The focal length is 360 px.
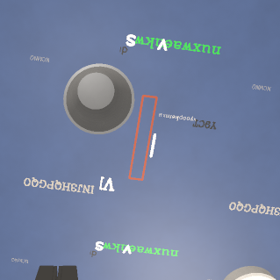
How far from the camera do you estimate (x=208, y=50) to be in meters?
0.484

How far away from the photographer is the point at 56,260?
0.526 m

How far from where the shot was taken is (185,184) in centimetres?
52.7

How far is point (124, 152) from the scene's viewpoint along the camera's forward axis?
1.642 feet

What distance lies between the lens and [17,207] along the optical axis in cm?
49.6

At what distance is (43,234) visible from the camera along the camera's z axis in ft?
1.681

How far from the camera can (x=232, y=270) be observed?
1.885ft
